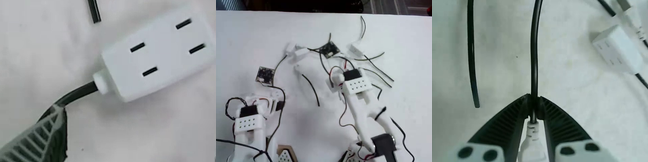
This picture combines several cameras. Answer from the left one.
**Jaw opening for the white socket at (158, 55)?**
1.1 inches.

**Length of the white socket at (158, 55) (longest side)?**
1.8 inches.

**please estimate depth for the white socket at (158, 55)**
5.1 inches.

